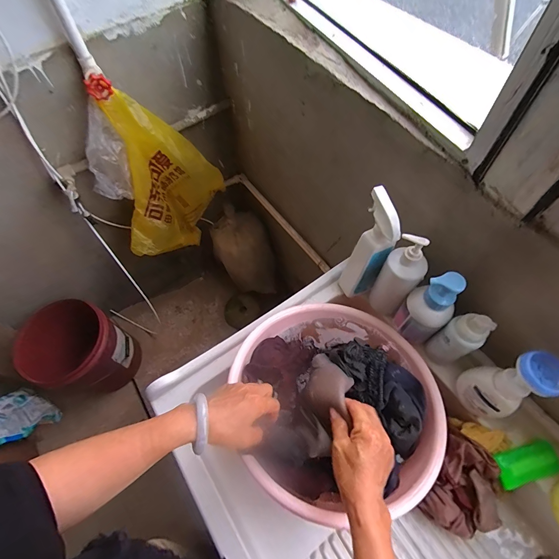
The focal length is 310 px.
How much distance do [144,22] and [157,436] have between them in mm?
965

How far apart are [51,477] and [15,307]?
3.621ft

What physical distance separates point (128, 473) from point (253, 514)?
0.309 m

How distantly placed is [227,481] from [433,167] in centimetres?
64.5

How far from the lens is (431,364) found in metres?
0.624

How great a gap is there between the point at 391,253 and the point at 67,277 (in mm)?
1210

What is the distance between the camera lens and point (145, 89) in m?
0.913

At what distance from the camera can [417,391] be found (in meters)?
0.538

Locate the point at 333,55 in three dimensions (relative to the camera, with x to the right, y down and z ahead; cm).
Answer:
(10.4, -43.4, 60.8)

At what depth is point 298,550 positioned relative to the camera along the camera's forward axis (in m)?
0.529

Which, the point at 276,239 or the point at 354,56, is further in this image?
the point at 276,239

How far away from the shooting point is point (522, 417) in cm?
55.6

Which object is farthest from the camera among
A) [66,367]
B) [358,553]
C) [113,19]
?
[66,367]

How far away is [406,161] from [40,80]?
0.940 metres

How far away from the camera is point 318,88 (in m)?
0.648

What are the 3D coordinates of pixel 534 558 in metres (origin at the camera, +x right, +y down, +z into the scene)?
(0.453, 0.495, 0.556)

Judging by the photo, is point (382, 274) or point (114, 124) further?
point (114, 124)

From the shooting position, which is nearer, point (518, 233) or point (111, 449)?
point (111, 449)

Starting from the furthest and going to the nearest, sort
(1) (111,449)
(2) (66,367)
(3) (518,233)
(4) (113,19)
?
(2) (66,367), (4) (113,19), (3) (518,233), (1) (111,449)

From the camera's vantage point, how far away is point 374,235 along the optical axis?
553mm

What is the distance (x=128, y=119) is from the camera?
33.95 inches

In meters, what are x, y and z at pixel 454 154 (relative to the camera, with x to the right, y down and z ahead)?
(0.256, -0.184, 0.460)

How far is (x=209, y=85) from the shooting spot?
1004mm
